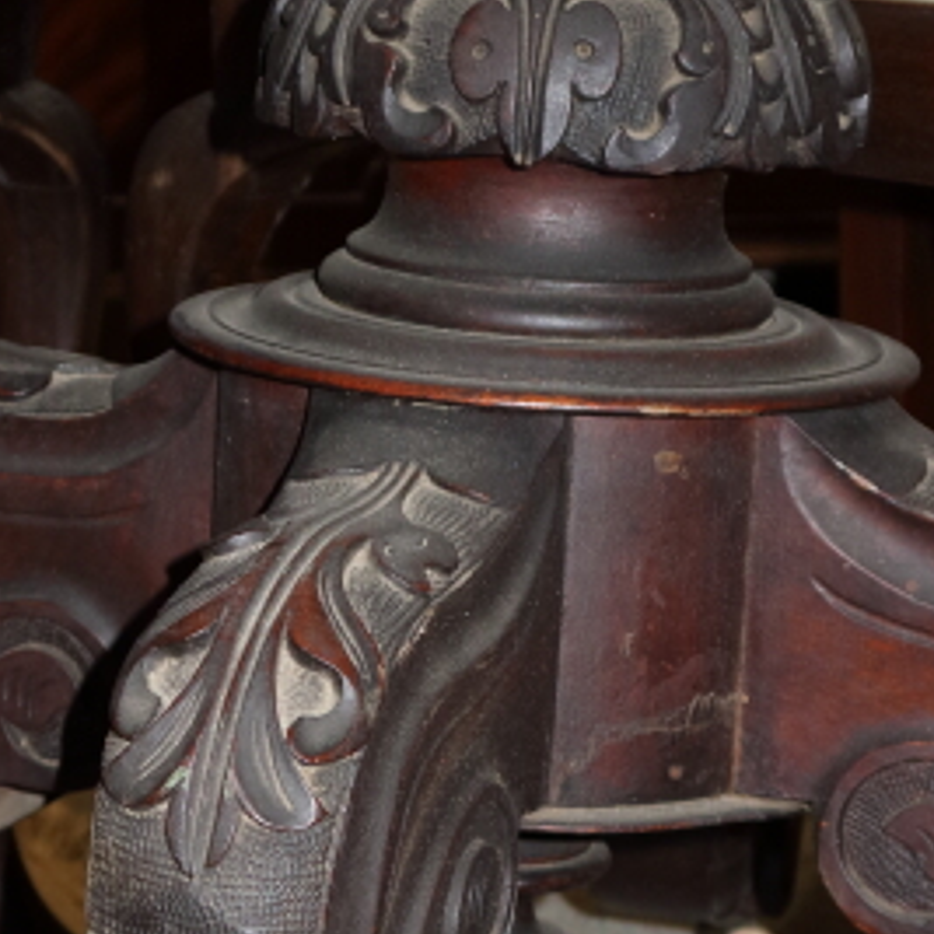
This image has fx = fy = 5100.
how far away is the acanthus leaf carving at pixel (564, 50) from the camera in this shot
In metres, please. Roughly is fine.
1.4
